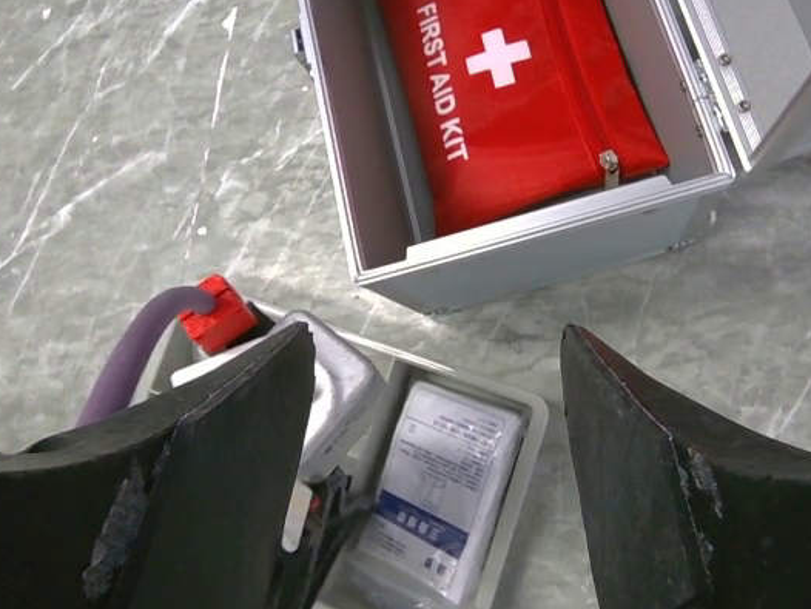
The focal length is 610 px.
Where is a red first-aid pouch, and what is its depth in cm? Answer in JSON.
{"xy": [523, 96], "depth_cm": 34.0}
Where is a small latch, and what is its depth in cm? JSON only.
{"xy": [608, 158], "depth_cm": 31.6}
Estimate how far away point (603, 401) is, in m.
0.103
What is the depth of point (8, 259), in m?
0.451
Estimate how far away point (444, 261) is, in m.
0.249
